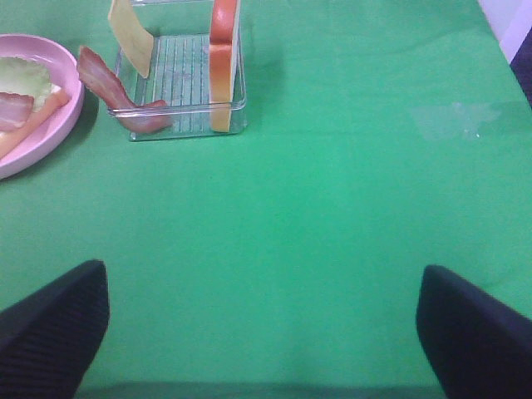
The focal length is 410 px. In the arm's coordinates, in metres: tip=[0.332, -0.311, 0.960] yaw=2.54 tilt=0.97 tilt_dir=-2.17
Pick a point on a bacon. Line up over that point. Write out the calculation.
Bacon: pixel (15, 105)
Going straight down, the gripper lands: below the picture
Error right in the picture ≈ -0.249 m
Error up in the picture ≈ 0.268 m
Picture right, in the arm's axes = (cos(yaw), sin(yaw)) = (cos(2.54), sin(2.54)) = (-0.824, 0.566)
Picture up, in the arm's axes = (-sin(yaw), cos(yaw)) = (-0.566, -0.824)
Move = error right * picture right + error up * picture up = -0.249 * (-0.824, 0.566) + 0.268 * (-0.566, -0.824) = (0.053, -0.362) m
New position = tip + move = (0.332, -0.311) + (0.053, -0.362) = (0.385, -0.673) m
Distance to move = sqrt(0.053^2 + (-0.362)^2) = 0.366 m
Lined up already (within 0.02 m)? 0.366 >= 0.02, so no
